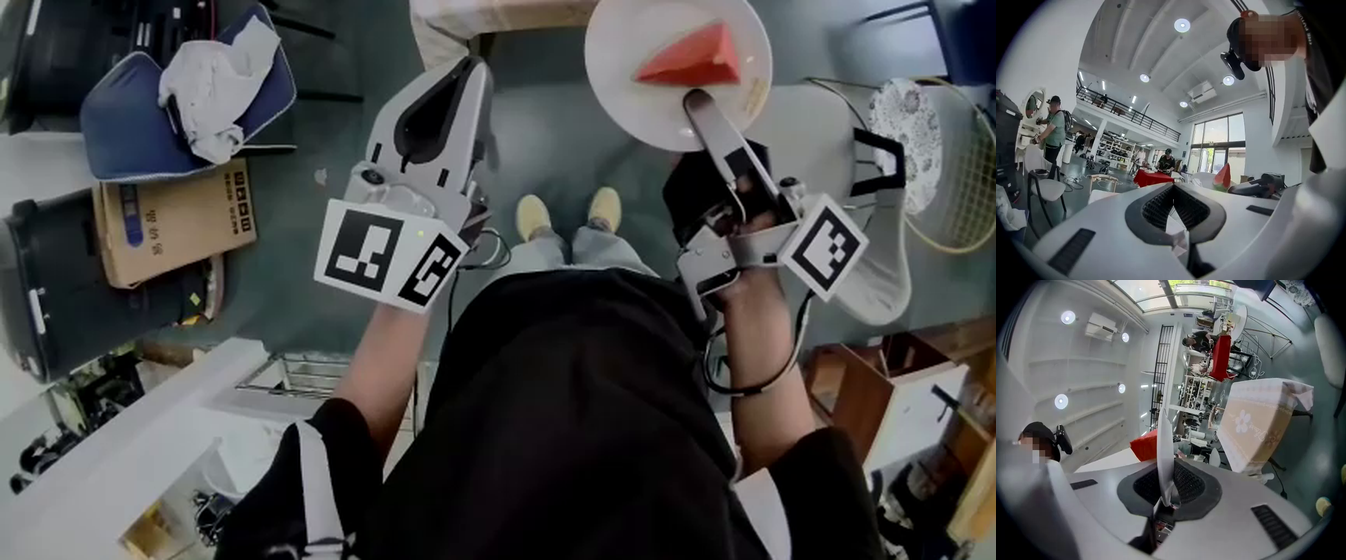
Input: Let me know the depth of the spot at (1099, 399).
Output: 13.7 feet.
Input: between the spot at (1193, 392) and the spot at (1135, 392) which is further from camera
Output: The spot at (1135, 392).
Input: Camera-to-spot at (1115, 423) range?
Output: 18.8 feet.
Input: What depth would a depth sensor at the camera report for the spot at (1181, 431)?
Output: 31.7 feet.
